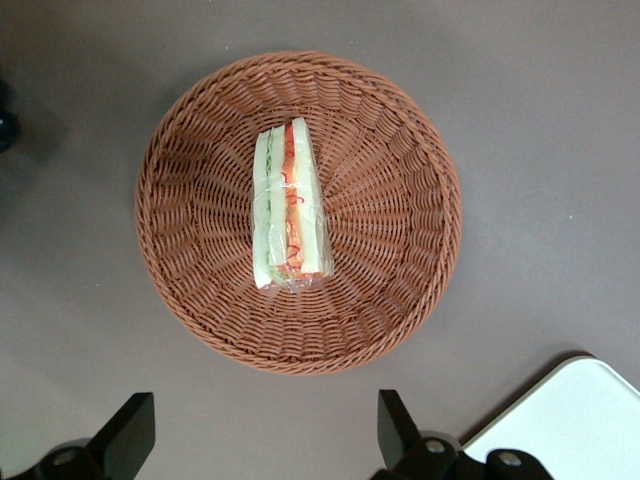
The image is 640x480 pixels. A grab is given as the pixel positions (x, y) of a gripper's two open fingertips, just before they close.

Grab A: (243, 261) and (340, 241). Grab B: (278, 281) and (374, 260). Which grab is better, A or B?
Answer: A

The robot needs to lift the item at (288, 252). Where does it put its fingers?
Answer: [[237, 245], [338, 221]]

